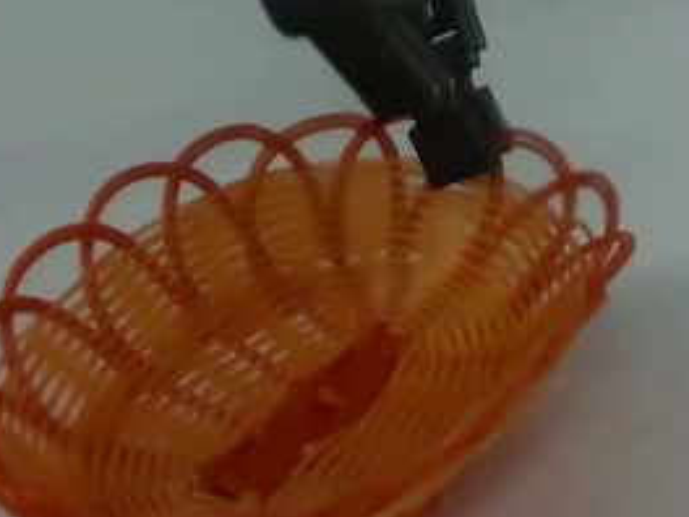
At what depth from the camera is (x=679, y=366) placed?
0.409m

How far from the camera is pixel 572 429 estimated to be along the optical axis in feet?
1.258

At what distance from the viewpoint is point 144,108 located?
598 mm

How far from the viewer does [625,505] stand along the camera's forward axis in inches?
13.97

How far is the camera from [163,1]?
72.4 centimetres

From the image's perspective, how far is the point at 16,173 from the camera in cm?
54.3

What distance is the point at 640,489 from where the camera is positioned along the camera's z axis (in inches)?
14.17

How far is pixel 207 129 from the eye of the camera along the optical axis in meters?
0.575

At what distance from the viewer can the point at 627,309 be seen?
43.8cm

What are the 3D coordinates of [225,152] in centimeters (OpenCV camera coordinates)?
(-4.2, -3.7, 55.5)
